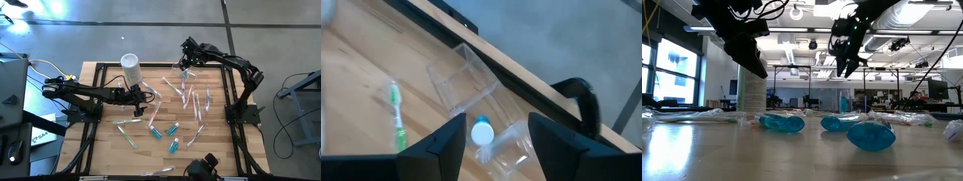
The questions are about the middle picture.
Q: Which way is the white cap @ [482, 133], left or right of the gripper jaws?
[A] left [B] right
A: A
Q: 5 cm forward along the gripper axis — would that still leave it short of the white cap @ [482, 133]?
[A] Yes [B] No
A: B
